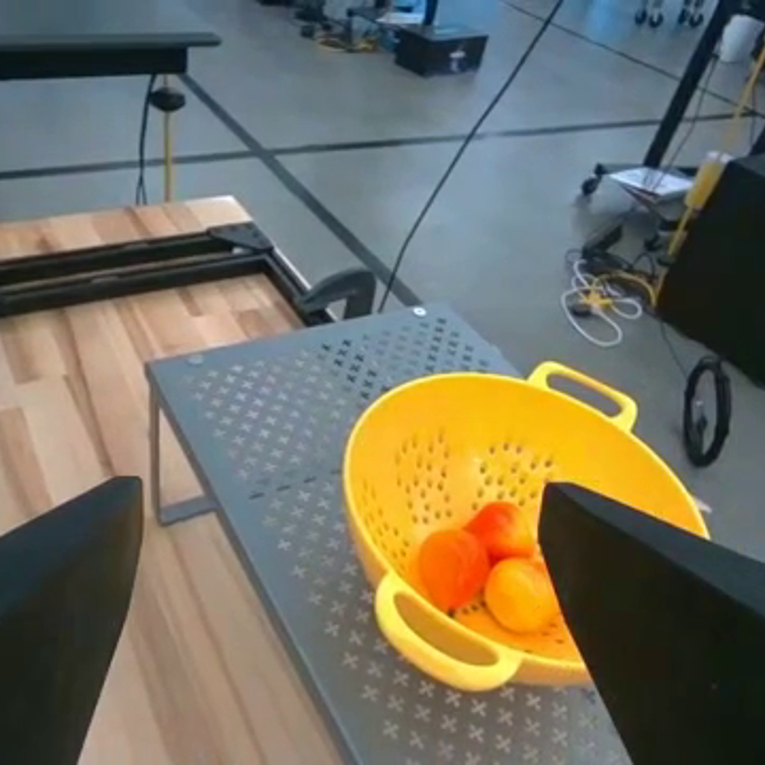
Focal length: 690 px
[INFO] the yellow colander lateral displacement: Right by 3.0 inches
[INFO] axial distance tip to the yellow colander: 8.9 inches
